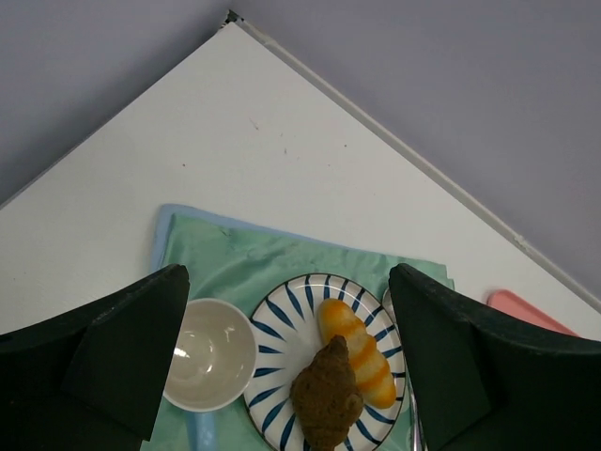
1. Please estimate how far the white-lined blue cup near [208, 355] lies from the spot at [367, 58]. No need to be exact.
That's roughly 46 cm.
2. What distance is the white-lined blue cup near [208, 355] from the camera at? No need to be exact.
About 34 cm from the camera.
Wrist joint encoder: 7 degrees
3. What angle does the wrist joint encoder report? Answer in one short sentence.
The wrist joint encoder reports 7 degrees.
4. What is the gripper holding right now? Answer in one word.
Nothing
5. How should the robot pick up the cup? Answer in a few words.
Gently by its rim or handle
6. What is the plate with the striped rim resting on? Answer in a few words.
On a green cloth
